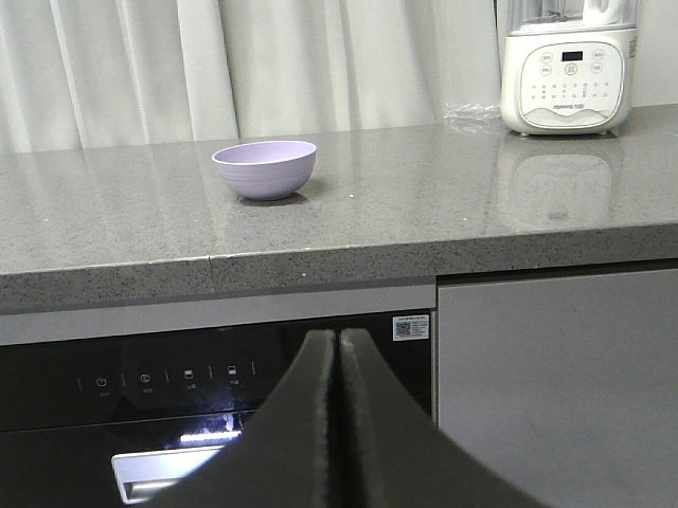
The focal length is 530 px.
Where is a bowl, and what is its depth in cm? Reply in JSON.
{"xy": [265, 169], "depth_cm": 61.8}
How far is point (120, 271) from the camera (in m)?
0.513
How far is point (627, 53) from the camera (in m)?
0.808
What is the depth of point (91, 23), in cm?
102.9
